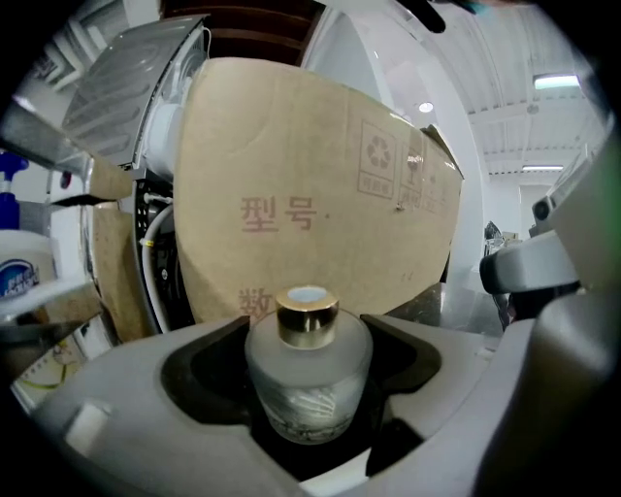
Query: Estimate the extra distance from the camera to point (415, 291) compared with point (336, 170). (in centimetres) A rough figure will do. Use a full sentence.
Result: In this image, point (415, 291) is behind point (336, 170) by roughly 12 cm.
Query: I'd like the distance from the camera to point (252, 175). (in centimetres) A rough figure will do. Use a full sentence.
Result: The distance between the camera and point (252, 175) comes out to 10 cm.
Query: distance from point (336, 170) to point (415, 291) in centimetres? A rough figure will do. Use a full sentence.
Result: Point (336, 170) and point (415, 291) sit about 26 cm from each other.
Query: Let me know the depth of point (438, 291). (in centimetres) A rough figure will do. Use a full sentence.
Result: Point (438, 291) lies at roughly 25 cm from the camera.
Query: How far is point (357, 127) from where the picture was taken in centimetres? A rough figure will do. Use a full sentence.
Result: Along the camera's viewing axis, point (357, 127) is 11 cm out.
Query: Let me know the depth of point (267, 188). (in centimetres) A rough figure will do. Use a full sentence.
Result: The distance from the camera to point (267, 188) is 10 cm.
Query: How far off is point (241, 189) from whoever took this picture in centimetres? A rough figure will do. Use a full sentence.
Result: The distance from the camera to point (241, 189) is 10 cm.
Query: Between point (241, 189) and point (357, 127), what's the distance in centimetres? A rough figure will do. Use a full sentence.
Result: Going straight from point (241, 189) to point (357, 127) covers 12 cm.
